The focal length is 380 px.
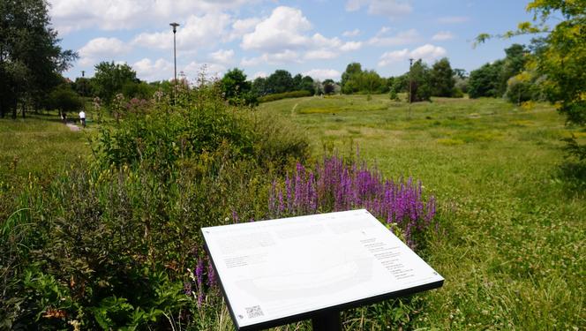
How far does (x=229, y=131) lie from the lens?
7297mm

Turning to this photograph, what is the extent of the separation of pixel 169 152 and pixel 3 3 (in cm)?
3622

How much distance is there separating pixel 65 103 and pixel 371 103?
46.3 m

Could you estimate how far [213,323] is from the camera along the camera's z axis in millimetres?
3041

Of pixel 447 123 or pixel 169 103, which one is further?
pixel 447 123

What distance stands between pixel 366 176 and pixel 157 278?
3433mm

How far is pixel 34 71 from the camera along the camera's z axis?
3453 centimetres

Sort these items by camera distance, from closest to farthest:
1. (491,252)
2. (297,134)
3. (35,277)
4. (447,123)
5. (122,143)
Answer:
1. (35,277)
2. (491,252)
3. (122,143)
4. (297,134)
5. (447,123)

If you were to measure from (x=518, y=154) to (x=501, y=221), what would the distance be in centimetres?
952

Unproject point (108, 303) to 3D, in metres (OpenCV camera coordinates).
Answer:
(-1.24, 0.93, 2.55)

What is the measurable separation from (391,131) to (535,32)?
1674cm

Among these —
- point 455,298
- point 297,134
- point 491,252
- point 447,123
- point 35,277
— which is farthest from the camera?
point 447,123

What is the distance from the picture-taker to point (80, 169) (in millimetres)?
3912

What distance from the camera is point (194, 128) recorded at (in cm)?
720

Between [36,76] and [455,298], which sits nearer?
[455,298]

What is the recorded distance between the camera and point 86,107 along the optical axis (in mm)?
38938

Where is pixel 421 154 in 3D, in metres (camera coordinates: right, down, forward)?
(5.06, -0.45, 14.97)

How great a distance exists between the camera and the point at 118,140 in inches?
271

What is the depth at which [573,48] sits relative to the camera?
841 cm

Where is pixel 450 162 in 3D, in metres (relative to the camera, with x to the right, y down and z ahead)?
(5.40, -0.09, 13.02)

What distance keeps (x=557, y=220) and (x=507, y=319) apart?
4.27 m

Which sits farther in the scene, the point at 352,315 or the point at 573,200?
the point at 573,200

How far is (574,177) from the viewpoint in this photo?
948cm
